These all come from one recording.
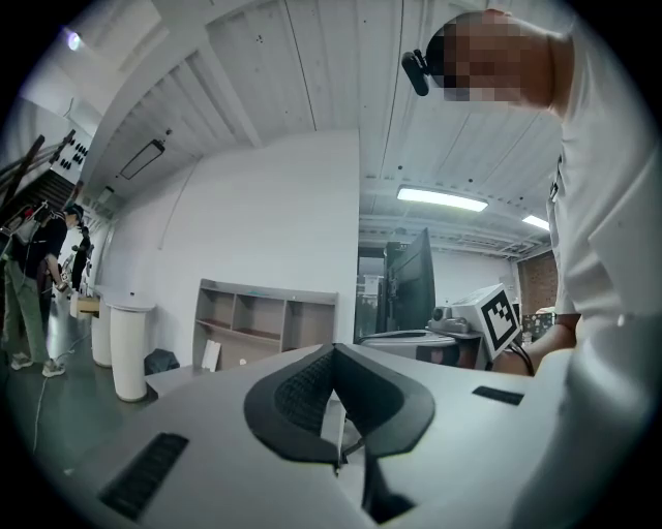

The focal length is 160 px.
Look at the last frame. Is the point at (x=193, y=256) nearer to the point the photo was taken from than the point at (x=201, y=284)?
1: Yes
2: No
2: No
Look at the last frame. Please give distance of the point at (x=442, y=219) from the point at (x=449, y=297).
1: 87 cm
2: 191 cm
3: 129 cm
2: 191 cm
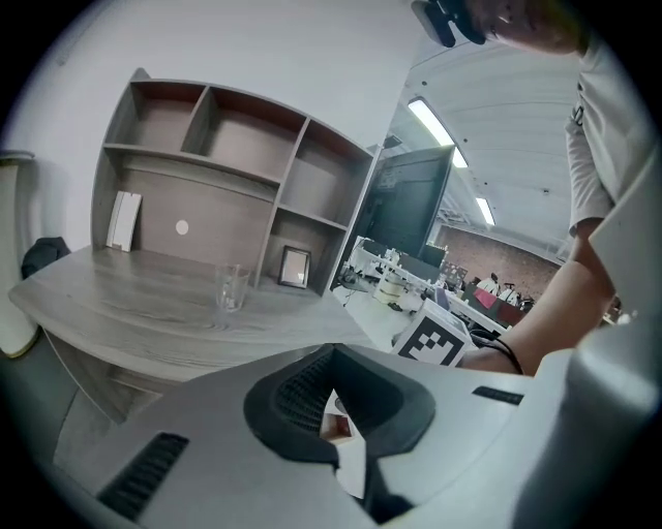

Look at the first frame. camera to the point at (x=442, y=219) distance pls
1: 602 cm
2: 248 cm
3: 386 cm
2: 248 cm
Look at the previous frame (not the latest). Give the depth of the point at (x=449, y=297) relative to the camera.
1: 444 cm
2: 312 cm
2: 312 cm
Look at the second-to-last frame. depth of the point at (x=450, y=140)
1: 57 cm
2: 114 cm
2: 114 cm
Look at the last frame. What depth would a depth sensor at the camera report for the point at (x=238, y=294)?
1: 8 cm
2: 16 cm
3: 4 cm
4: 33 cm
4: 33 cm
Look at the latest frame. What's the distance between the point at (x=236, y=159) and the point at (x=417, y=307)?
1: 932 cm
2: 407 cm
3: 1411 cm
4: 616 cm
2: 407 cm
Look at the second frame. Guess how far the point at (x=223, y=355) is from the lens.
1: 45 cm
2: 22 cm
2: 22 cm
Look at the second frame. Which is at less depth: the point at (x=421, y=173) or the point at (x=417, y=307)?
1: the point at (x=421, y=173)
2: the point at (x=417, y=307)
1: the point at (x=421, y=173)
